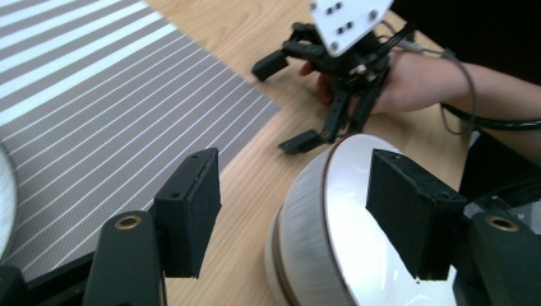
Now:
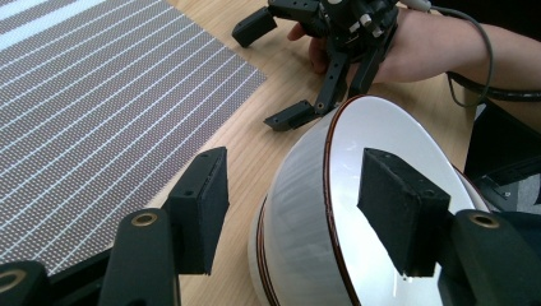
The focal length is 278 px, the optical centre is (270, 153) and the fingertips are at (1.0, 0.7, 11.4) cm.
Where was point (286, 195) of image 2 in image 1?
[296, 207]
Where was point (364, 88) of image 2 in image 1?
[361, 121]
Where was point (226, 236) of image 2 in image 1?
[245, 243]
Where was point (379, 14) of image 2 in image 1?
[373, 63]
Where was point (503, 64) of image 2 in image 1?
[486, 98]
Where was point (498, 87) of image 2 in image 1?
[484, 117]
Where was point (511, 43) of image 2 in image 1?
[492, 80]
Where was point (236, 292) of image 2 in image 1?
[253, 290]
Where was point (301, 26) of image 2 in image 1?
[311, 63]
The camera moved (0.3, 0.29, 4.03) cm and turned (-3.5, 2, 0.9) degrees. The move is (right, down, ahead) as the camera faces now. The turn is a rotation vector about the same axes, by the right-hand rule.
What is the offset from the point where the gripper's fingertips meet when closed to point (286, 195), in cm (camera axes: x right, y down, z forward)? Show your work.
In image 1: (296, 207)
Lens distortion: small
Without the rotation = (296, 207) rotated by (3.5, -2, -0.9) degrees = (287, 189)
Shift in y = 189 − 195 = -6 px, too small to triangulate
Depth by eye ≈ 11.1 cm
Right of the camera = (x − centre x) × depth / focal length = (286 − 270) × 11.1 / 278 = 0.6 cm
Down from the camera = (y − centre y) × depth / focal length = (195 − 153) × 11.1 / 278 = 1.7 cm
Offset = (right, down, depth) − fingertips = (0.6, 1.7, 11.1) − (1.0, 0.7, 11.4) = (-0.4, 1.0, -0.3) cm
Would the fingertips close on that exact spot? yes
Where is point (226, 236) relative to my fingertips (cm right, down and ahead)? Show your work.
In image 1: (245, 243)
Lens distortion: small
Without the rotation = (245, 243) rotated by (3.5, -2, -0.9) degrees = (237, 225)
Shift in x = 237 − 226 = 11 px
Pixels from centre = 237 − 270 = -33 px
Depth = (focal length × move right − pixels from centre × move ahead) / shift = (278 × 0.3 − (-33) × 4.03) / 11 = (83.4 − (-132.99)) / 11 = 216.39 / 11 = 19.7 cm
Right of the camera = (x − centre x) × depth / focal length = (226 − 270) × 19.7 / 278 = -3.1 cm
Down from the camera = (y − centre y) × depth / focal length = (236 − 153) × 19.7 / 278 = 5.9 cm
Offset = (right, down, depth) − fingertips = (-3.1, 5.9, 19.7) − (1.0, 0.7, 11.4) = (-4.1, 5.2, 8.3) cm
Would the fingertips close on that exact spot? no
